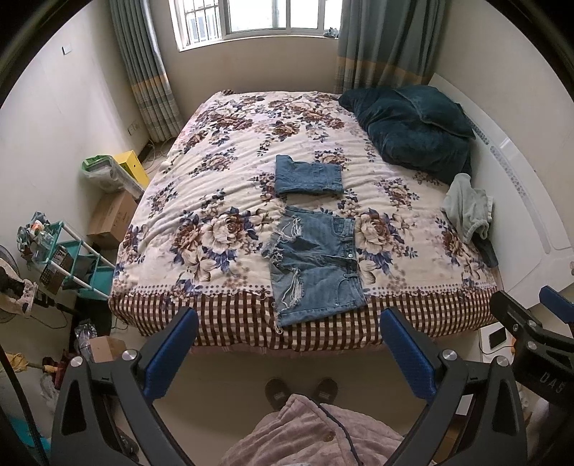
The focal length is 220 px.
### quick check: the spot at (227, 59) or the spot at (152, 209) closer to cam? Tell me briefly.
The nearer one is the spot at (152, 209).

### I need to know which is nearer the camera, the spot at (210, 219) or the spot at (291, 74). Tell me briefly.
the spot at (210, 219)

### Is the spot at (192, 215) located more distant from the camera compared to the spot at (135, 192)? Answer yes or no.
no

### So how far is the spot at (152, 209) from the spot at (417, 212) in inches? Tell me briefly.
My estimate is 50.5in.

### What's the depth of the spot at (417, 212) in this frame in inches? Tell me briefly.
It's 35.7in away.

